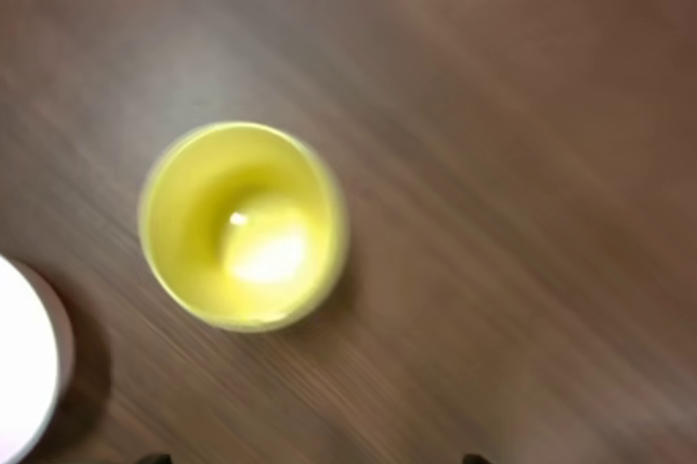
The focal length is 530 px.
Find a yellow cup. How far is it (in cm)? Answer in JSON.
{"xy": [241, 211], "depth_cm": 28.9}
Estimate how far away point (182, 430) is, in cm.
29.7
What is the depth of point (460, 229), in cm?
29.6
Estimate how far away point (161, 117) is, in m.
0.286
